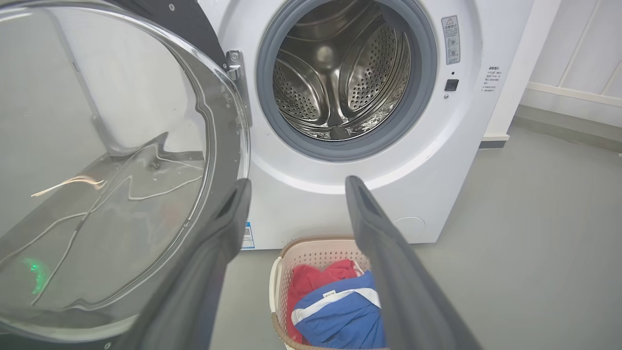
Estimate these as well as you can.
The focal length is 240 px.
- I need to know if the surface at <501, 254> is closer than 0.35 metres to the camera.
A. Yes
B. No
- B
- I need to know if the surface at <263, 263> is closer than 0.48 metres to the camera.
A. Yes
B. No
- B
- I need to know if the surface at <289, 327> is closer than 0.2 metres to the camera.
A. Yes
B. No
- B
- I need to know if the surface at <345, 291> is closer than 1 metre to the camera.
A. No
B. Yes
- B
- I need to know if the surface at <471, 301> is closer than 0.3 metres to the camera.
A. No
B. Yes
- A
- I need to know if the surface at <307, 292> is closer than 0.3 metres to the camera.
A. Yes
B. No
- B
